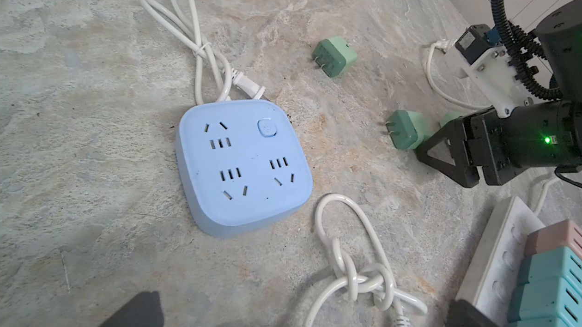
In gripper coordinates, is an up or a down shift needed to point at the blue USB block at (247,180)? Down
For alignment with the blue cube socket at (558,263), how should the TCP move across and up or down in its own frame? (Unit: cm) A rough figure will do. Right 23 centimeters, down 14 centimeters
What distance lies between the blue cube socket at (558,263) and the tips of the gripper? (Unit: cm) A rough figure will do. 30 centimeters
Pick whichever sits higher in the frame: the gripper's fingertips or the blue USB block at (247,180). The blue USB block at (247,180)
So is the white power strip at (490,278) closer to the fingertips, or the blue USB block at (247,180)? The blue USB block
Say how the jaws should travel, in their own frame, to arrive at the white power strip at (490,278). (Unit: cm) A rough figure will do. Right 18 centimeters, down 16 centimeters, forward 14 centimeters
